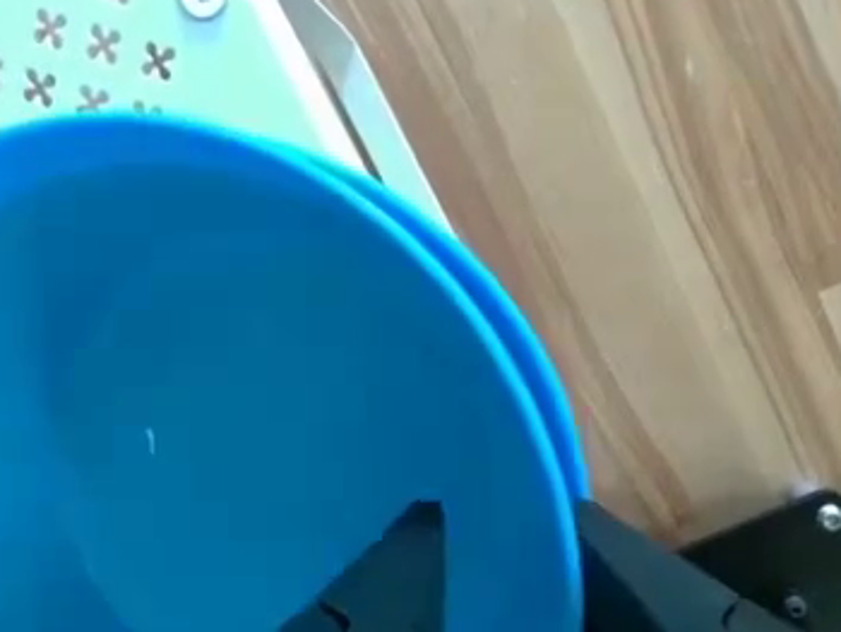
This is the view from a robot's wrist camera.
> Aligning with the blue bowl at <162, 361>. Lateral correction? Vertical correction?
0.055 m left, 0.017 m up
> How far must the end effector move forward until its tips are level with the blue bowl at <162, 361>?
~0.025 m
